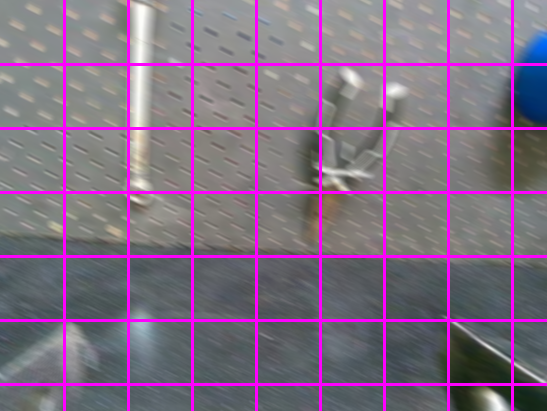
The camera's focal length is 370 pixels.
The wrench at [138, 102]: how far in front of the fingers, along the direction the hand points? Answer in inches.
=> 8.9
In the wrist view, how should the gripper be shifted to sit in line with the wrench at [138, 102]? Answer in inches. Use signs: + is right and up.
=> (-4.2, +0.6)
